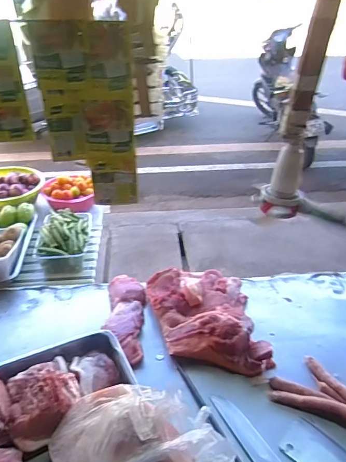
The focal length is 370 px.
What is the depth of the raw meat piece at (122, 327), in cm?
102.3
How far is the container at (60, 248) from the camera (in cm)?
125.8
